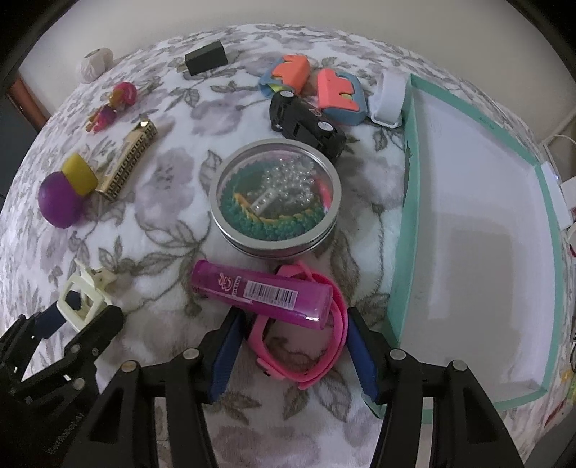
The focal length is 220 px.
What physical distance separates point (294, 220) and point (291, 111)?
0.091m

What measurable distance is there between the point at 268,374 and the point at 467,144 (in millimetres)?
279

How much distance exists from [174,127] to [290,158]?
136mm

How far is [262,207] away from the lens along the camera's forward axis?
0.109 meters

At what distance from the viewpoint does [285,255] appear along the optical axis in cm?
10.7

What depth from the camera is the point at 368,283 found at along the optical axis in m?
0.128

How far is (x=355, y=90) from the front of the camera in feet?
0.505

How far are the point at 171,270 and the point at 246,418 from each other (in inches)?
4.12

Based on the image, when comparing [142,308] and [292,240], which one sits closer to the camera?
[292,240]

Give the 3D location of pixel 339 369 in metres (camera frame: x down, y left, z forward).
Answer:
(0.067, -0.028, 0.114)

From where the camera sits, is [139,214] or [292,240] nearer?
[292,240]

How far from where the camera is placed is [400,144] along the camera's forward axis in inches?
6.20

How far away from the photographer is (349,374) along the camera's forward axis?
0.371ft

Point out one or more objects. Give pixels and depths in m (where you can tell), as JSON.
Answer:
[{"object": "band", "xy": [324, 346]}, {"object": "tube", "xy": [263, 293], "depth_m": 0.097}, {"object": "tray", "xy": [410, 216], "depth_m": 0.117}]

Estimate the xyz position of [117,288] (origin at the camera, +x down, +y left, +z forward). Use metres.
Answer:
(0.026, 0.128, 0.124)

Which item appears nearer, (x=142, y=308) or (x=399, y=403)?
(x=399, y=403)

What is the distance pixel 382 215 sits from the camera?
0.139 meters

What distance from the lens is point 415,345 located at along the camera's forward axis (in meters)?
0.115
